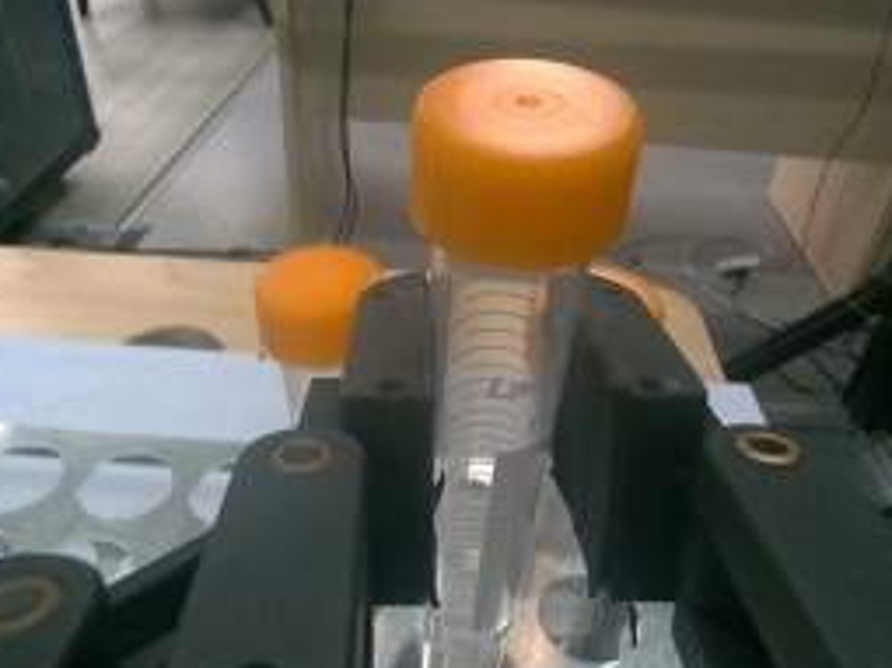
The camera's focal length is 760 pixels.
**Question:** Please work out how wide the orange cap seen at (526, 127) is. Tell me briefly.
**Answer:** Something like 0.7 in.

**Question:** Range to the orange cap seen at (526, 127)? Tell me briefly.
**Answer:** Around 2.3 in.

